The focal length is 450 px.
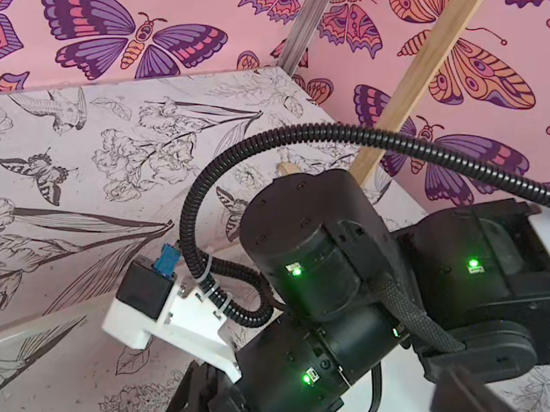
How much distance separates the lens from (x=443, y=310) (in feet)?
0.890

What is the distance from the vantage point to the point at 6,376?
0.392 meters

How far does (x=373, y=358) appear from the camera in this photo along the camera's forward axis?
28.2 centimetres

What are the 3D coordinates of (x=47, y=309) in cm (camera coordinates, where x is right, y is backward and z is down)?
(-22.9, -44.4, 9.5)

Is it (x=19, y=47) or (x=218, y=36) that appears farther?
(x=218, y=36)

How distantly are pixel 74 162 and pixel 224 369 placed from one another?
0.394 metres

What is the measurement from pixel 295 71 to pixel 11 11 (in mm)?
643

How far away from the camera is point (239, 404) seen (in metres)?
0.267

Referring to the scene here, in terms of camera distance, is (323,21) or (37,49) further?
(323,21)

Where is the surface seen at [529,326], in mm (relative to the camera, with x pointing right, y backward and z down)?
(126, -260, 54)

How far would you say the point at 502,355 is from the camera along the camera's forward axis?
0.255 metres

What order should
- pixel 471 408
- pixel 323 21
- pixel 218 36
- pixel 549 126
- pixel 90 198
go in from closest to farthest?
pixel 471 408 → pixel 90 198 → pixel 549 126 → pixel 218 36 → pixel 323 21

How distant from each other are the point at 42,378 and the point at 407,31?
77.6 cm

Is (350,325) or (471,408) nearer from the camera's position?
(471,408)

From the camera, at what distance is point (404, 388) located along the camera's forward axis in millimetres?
566

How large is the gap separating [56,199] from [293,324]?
370 mm

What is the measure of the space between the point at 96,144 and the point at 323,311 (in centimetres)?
46.7

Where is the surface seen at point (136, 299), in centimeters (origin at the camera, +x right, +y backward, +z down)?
(-8.8, -28.0, 5.3)

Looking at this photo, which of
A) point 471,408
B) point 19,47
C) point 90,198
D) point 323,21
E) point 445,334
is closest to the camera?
point 471,408

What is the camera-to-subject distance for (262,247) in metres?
0.250

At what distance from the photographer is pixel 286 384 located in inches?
10.98

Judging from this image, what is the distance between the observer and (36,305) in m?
0.441
